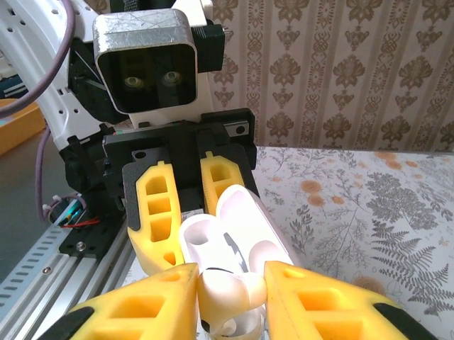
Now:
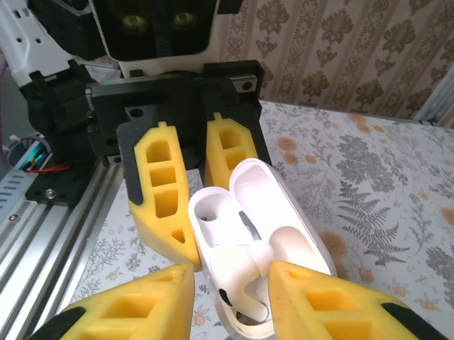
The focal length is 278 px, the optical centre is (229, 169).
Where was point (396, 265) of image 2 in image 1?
[452, 315]
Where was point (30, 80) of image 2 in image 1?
[67, 144]
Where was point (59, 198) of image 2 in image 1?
[88, 250]
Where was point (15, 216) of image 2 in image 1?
[48, 269]
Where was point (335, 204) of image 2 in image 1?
[368, 245]
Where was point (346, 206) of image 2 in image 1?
[381, 247]
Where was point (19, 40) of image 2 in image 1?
[61, 111]
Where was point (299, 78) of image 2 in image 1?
[319, 123]
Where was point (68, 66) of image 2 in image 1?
[99, 130]
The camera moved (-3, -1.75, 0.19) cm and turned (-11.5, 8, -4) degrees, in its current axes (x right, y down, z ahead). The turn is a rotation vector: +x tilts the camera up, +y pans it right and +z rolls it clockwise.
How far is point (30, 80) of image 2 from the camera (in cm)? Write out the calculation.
Match in image 1: (67, 144)
Lens distortion: small
Corrected for the turn = (67, 144) rotated by (11.5, -8, 4) degrees = (5, 65)
Disparity in x = 5 - 30 = -25 px
Pixels from centre = 5 - 229 = -224 px
Depth = (focal length * move right - pixels from centre * move ahead) / disparity = (278 * (-3) - (-224) * 0.19) / (-25) = (-834 - (-42.56)) / (-25) = -791.44 / (-25) = 31.7 cm
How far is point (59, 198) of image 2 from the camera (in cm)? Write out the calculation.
Match in image 1: (88, 250)
Lens distortion: small
Corrected for the turn = (88, 250) rotated by (11.5, -8, 4) degrees = (38, 185)
Disparity in x = 38 - 59 = -21 px
Pixels from centre = 38 - 229 = -191 px
Depth = (focal length * move right - pixels from centre * move ahead) / disparity = (278 * (-3) - (-191) * 0.19) / (-21) = (-834 - (-36.29)) / (-21) = -797.71 / (-21) = 38.0 cm
